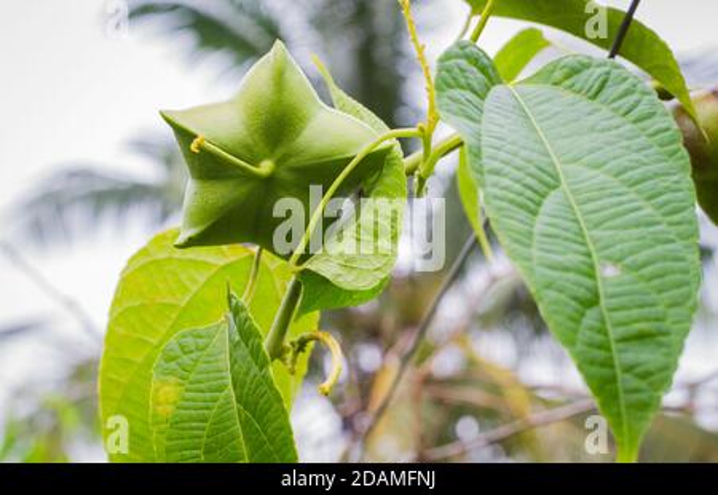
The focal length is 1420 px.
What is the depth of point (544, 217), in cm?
35.4
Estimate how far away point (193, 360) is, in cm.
42.2
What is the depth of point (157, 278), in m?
0.51
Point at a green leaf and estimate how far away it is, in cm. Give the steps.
Pixel: (595, 224)
Edges: (551, 64), (634, 457)
Size in pixels = √((634 - 551)² + (457 - 64)²) = 402 px
Real size ≈ 10.0 cm
Depth = focal length · real size / size in pixels = 1420 · 10.0 / 402 = 35.3 cm
